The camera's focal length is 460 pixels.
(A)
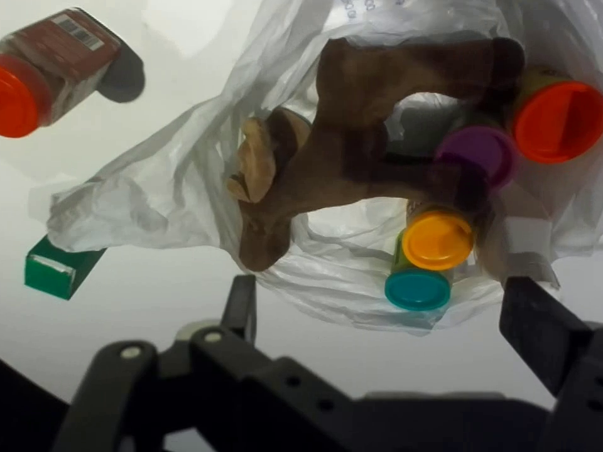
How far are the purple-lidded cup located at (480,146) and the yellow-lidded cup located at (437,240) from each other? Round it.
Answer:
The vector from the purple-lidded cup located at (480,146) to the yellow-lidded cup located at (437,240) has a length of 0.08 m.
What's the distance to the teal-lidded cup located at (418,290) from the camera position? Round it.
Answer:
Judging by eye, the teal-lidded cup located at (418,290) is 0.37 m from the camera.
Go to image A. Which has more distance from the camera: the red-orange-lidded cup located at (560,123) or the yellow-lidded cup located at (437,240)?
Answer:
Of the yellow-lidded cup located at (437,240) and the red-orange-lidded cup located at (560,123), the one with the larger depth is the yellow-lidded cup.
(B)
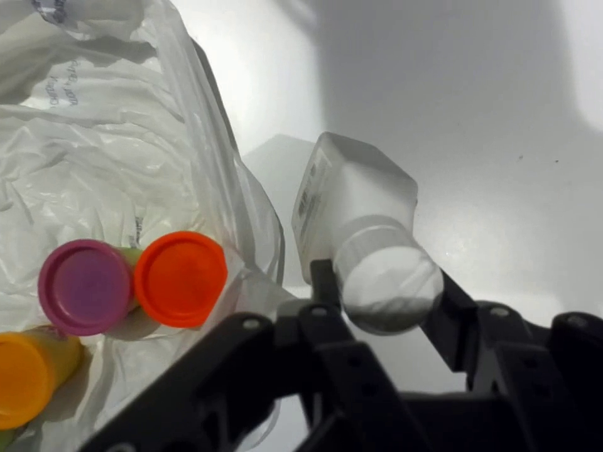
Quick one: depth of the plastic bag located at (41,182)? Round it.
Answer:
The depth of the plastic bag located at (41,182) is 0.28 m.
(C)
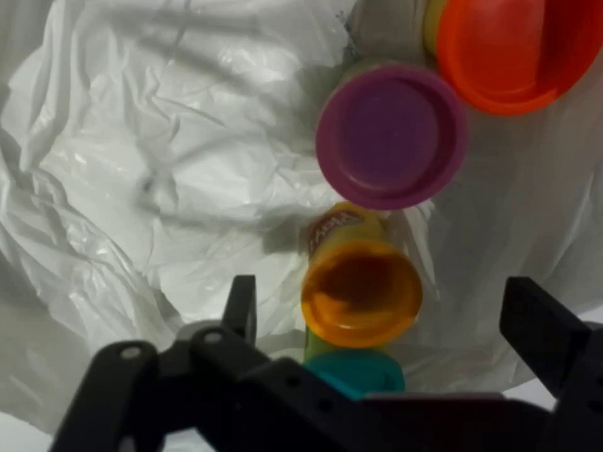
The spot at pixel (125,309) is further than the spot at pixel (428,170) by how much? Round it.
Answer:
From the viewpoint, the spot at pixel (125,309) is farther than the spot at pixel (428,170) by approximately 0.07 m.
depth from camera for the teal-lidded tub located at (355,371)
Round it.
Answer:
Seen from the camera, the teal-lidded tub located at (355,371) lies at a depth of 0.20 m.
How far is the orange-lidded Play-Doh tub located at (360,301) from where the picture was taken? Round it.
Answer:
From the viewpoint of this photo, the orange-lidded Play-Doh tub located at (360,301) is 0.20 m away.
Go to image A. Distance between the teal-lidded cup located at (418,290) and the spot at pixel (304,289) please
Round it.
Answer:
The real-world distance between the teal-lidded cup located at (418,290) and the spot at pixel (304,289) is approximately 0.09 m.
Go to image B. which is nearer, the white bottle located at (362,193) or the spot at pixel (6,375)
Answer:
In the depth comparison of the white bottle located at (362,193) and the spot at pixel (6,375), the closer one is the white bottle located at (362,193).
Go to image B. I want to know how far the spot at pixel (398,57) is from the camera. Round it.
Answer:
Measured from the camera, the spot at pixel (398,57) is 0.29 m away.
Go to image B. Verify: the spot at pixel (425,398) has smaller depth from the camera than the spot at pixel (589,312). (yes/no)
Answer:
Yes.
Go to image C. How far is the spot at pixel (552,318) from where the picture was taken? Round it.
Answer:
The estimated depth of the spot at pixel (552,318) from the camera is 0.13 m.
